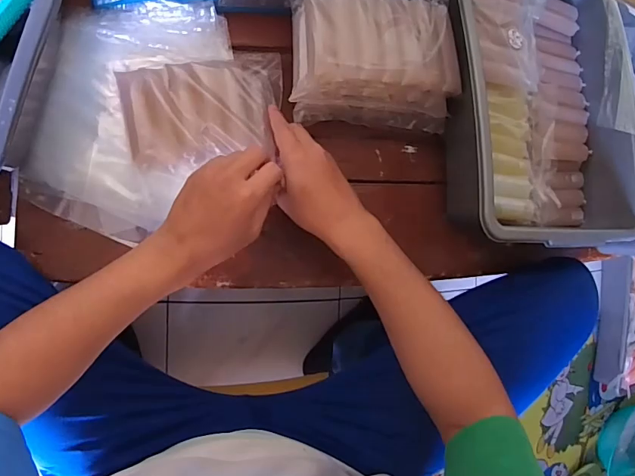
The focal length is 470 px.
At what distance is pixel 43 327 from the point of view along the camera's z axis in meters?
0.319

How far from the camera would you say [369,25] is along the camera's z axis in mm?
456

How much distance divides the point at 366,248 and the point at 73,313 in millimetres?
265

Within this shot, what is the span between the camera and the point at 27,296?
1.231 feet

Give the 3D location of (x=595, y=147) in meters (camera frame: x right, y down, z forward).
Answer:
(0.428, -0.111, 0.597)

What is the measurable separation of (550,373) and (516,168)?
25.4 centimetres

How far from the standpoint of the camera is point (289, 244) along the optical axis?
51.6cm

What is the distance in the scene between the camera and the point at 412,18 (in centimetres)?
47.1

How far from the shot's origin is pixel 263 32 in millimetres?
514

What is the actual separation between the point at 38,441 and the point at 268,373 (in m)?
0.470

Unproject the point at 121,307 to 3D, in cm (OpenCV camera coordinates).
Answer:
(-15.9, 6.1, 35.8)

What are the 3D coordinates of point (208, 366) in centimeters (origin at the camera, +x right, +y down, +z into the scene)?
(-18.1, 22.9, 78.0)

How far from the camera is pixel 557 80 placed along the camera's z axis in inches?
22.33

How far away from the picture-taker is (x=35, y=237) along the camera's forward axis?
1.408 ft

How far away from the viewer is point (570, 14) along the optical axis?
1.933 feet
